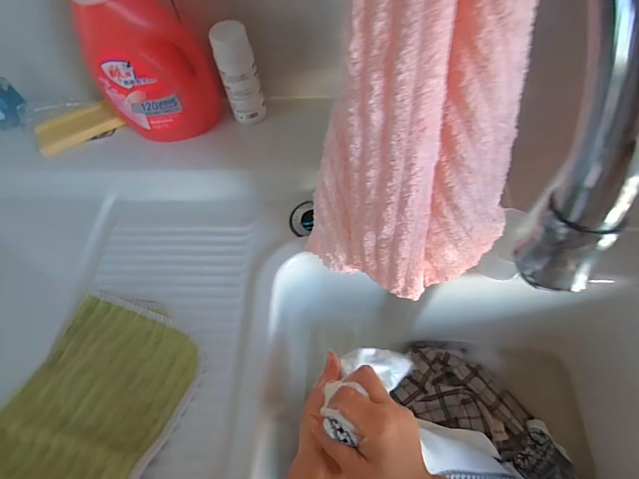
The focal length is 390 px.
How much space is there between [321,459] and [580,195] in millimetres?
295

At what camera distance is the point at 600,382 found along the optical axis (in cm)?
49.8

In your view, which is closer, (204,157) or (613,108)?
(613,108)

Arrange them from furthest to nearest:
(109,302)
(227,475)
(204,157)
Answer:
(204,157) → (109,302) → (227,475)

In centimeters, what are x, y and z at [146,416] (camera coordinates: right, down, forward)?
(-18.1, 18.5, 40.3)

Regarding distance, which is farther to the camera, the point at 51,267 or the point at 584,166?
the point at 51,267

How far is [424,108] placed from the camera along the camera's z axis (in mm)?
227

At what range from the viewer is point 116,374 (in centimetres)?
42.6

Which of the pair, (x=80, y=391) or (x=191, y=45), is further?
(x=191, y=45)

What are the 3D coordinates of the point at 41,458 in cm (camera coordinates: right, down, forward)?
(-27.4, 21.5, 38.0)

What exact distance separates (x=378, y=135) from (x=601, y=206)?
14.8 cm

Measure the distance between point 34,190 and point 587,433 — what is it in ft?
3.198

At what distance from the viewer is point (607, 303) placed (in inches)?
18.96

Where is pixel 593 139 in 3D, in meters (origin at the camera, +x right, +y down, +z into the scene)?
(0.086, -0.032, 0.122)

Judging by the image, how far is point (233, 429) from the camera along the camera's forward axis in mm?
395

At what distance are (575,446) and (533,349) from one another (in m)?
0.132

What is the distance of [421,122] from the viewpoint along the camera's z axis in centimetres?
23.4

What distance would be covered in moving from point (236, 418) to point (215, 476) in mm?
56

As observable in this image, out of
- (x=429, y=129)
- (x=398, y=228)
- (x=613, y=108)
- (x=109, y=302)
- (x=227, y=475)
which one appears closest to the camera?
(x=613, y=108)

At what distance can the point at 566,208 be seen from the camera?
139 mm

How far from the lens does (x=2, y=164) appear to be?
2.205 ft

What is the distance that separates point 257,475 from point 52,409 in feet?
0.751

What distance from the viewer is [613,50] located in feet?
0.359
